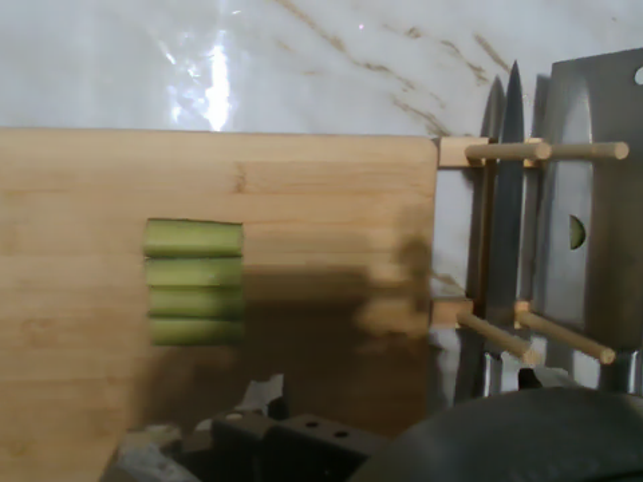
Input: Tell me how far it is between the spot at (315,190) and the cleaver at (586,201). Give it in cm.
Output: 16.9 centimeters.
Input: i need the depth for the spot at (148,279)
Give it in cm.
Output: 37.3 centimeters.
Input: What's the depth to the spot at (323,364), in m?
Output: 0.410 meters.
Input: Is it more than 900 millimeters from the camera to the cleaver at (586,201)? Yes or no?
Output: No.
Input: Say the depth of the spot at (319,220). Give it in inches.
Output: 15.7 inches.
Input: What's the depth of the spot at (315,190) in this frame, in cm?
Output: 39.7 centimeters.
